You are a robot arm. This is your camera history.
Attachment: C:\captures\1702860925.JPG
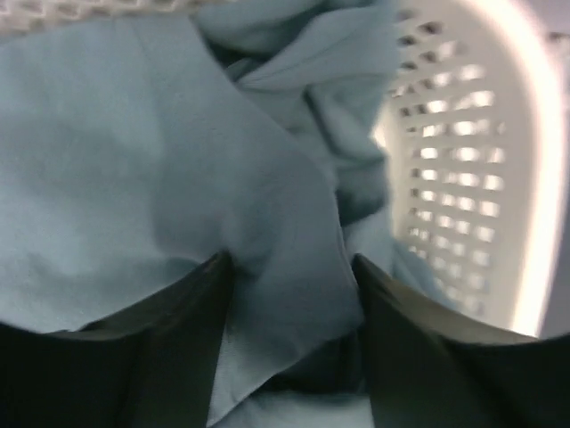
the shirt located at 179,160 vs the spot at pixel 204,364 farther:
The shirt located at 179,160.
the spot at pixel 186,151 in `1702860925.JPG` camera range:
0.126 metres.
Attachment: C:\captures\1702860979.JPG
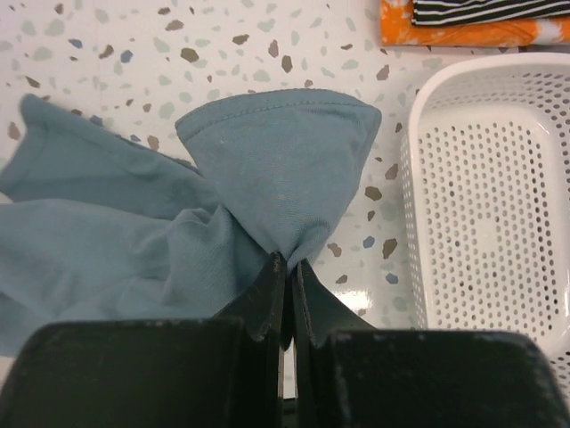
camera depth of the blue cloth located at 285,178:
0.142 metres.
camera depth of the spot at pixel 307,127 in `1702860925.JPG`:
0.138 metres.
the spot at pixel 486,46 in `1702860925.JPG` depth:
0.127 metres.
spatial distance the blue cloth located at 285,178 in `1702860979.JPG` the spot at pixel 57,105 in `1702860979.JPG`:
0.376 metres.
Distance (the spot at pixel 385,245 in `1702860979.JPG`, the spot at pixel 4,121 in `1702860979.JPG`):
0.453 metres.
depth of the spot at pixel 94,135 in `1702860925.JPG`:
0.126 metres.
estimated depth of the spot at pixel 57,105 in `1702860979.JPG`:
0.389 metres.
